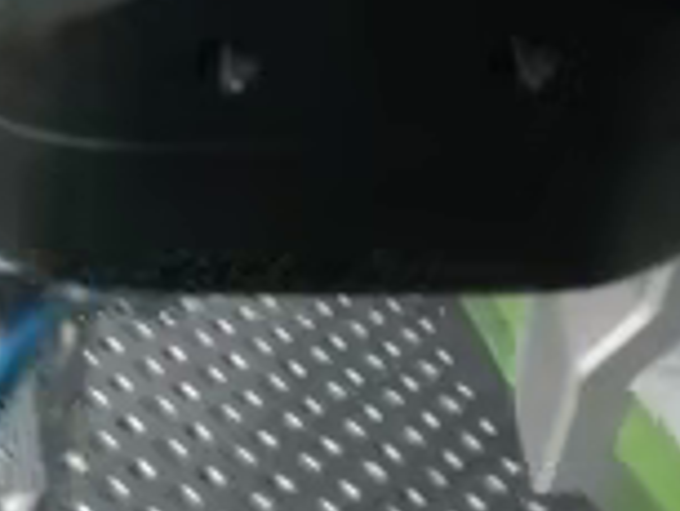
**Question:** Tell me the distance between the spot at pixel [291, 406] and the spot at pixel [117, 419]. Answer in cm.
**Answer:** around 6.0 centimeters

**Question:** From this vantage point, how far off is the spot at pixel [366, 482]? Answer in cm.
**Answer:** around 38.7 centimeters

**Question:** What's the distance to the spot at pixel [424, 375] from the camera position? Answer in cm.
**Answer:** around 45.3 centimeters

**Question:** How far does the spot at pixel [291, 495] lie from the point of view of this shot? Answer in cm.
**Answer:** around 36.9 centimeters

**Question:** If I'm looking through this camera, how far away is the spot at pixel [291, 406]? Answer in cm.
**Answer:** around 40.9 centimeters

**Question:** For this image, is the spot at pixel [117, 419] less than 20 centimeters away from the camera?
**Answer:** nope

